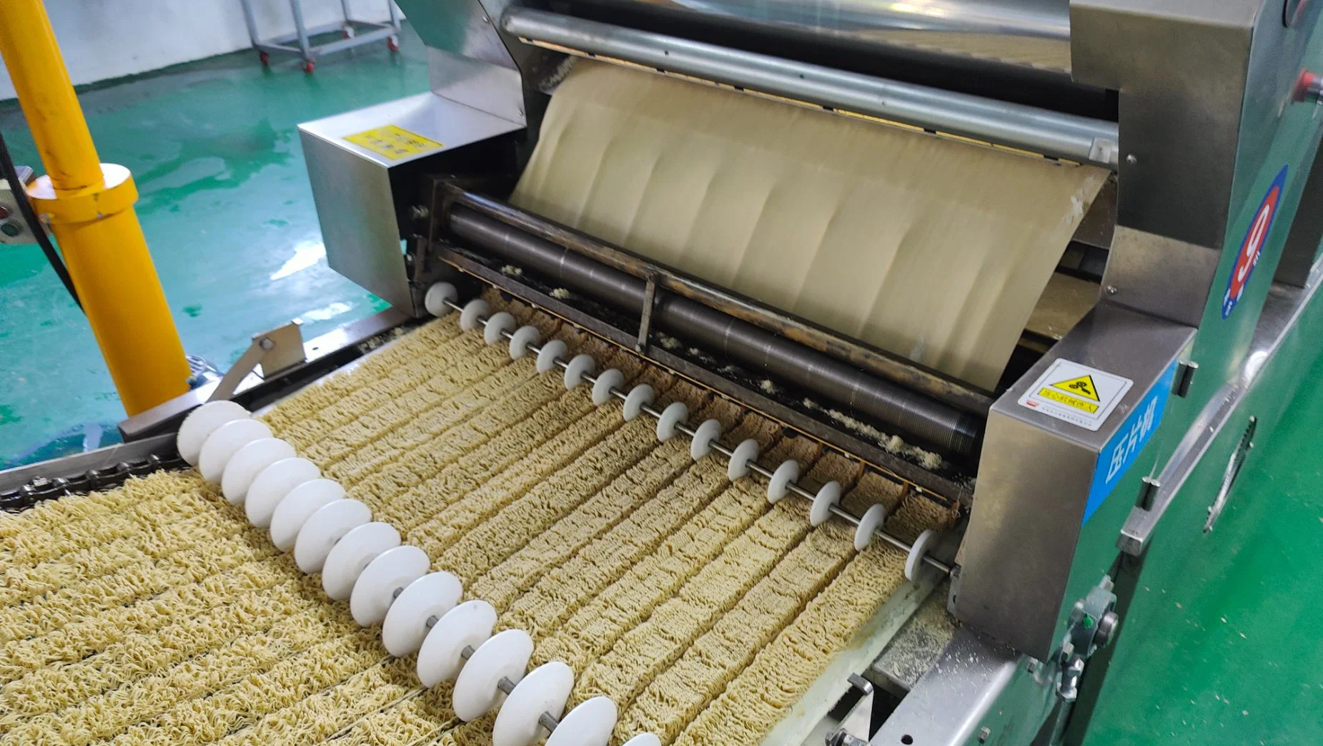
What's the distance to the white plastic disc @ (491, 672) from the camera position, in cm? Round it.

Approx. 121 centimetres.

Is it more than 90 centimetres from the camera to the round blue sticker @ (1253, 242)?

Yes.

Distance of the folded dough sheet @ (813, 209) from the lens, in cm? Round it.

Approx. 153 centimetres.

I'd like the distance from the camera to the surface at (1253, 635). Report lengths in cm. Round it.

Approx. 185 centimetres.

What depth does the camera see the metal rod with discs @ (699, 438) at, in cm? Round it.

Approx. 154 centimetres.

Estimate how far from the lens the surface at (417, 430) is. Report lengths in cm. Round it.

Approx. 162 centimetres.

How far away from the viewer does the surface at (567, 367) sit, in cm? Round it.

Approx. 169 centimetres.

